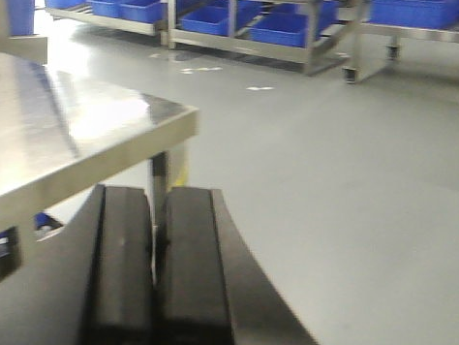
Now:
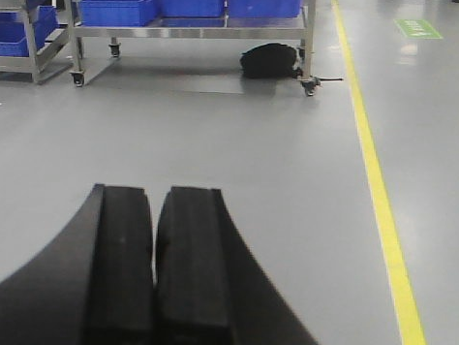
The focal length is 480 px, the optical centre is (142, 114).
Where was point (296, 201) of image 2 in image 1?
[312, 179]
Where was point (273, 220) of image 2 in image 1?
[289, 195]
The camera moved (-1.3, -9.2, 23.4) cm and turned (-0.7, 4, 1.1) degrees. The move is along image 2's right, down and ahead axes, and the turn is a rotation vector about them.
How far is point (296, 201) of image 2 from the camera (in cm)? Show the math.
In image 1: (312, 179)
Lens distortion: small
Corrected for the turn = (312, 179) rotated by (0.7, -4, -1.1) degrees = (276, 169)
Shift in y = 169 − 201 = -32 px
Pixels from centre = 169 − 114 = 55 px
Depth = (focal length × move down − pixels from centre × move ahead) ÷ shift = (480 × (-9.2) − 55 × 23.4) ÷ (-32) = (-4416 − 1287) ÷ (-32) = -5703 ÷ (-32) = 178.2 cm
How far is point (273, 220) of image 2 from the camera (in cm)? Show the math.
In image 1: (289, 195)
Lens distortion: small
Corrected for the turn = (289, 195) rotated by (0.7, -4, -1.1) degrees = (254, 185)
Shift in y = 185 − 220 = -35 px
Pixels from centre = 185 − 114 = 71 px
Depth = (focal length × move down − pixels from centre × move ahead) ÷ shift = (480 × (-9.2) − 71 × 23.4) ÷ (-35) = (-4416 − 1661.4) ÷ (-35) = -6077.4 ÷ (-35) = 173.6 cm
